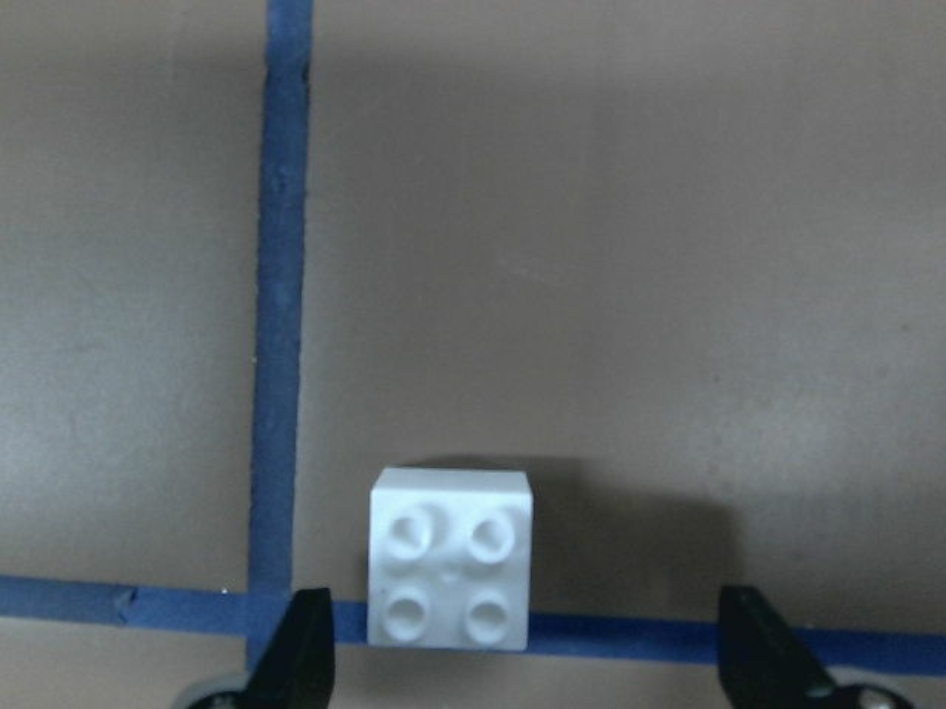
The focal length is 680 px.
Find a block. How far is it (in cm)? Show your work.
Position in the image: (451, 531)
Opposite edges: (446, 647), (452, 470)
Apparent size = √((452 − 446)² + (647 − 470)²) = 177 px
Actual size ≈ 3.7 cm
Depth = focal length × actual size ÷ apparent size = 680 × 3.7 ÷ 177 = 14.2 cm
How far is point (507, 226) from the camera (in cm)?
15.5
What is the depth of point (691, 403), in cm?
15.7
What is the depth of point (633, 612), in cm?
16.1
